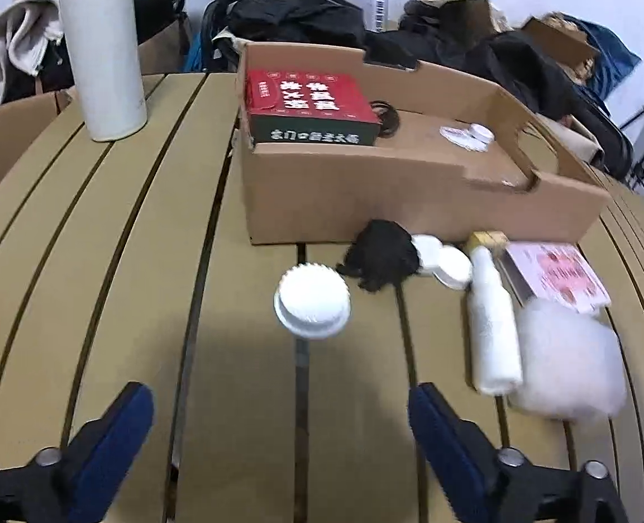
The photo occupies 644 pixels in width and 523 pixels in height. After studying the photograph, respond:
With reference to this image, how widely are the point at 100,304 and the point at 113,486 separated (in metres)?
0.131

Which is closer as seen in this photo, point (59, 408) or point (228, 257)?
point (59, 408)

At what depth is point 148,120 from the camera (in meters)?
0.291

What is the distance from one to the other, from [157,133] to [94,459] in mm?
292

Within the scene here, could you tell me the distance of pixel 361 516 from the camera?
0.124 m

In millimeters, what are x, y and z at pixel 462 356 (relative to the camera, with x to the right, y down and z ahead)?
(84, 54, 185)

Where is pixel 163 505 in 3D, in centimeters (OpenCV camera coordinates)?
(-6.6, 10.6, 11.0)

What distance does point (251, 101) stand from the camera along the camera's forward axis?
257 mm

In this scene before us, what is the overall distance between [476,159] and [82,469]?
1.268ft

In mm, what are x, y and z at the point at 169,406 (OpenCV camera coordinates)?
(-71, 68, 140)

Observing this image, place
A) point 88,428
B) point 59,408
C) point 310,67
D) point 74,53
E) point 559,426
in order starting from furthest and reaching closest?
point 310,67 → point 74,53 → point 559,426 → point 59,408 → point 88,428

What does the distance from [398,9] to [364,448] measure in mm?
970

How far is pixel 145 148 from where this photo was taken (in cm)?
26.0

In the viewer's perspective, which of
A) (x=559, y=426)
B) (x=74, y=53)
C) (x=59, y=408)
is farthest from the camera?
(x=74, y=53)

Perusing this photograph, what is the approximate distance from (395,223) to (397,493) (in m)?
0.146

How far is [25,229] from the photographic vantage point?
0.187m

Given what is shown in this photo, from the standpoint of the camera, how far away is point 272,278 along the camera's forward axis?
197 millimetres

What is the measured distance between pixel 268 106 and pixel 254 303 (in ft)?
0.524

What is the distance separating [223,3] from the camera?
427mm

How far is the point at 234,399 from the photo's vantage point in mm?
149

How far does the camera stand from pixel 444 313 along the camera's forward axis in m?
0.202

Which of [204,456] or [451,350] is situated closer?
[204,456]

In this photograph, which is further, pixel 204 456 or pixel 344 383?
pixel 344 383
